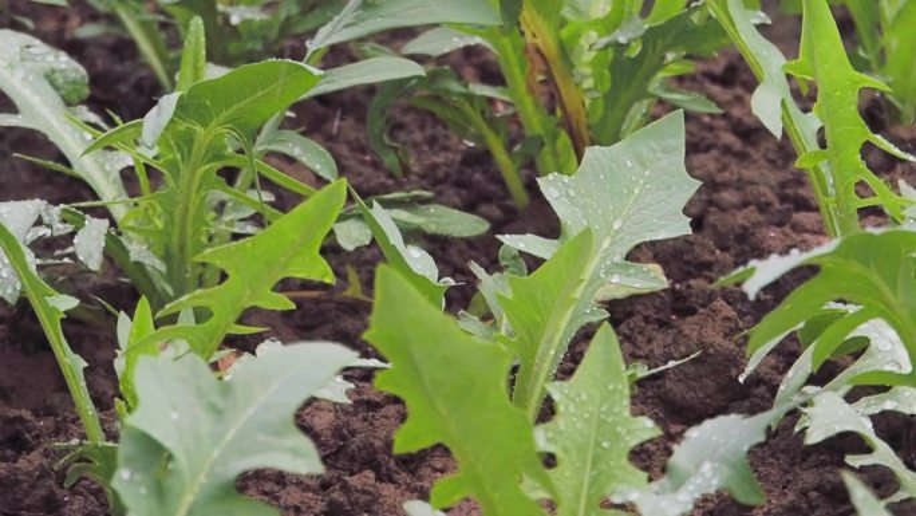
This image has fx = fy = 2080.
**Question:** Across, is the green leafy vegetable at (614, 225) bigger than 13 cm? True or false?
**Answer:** false

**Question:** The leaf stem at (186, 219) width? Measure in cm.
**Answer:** 1.2 cm

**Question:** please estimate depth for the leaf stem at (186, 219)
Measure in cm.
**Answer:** 106.2 cm

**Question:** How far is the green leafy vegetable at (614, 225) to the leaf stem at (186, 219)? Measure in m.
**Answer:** 0.224 m

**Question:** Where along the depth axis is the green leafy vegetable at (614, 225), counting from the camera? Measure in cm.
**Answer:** 99.6 cm

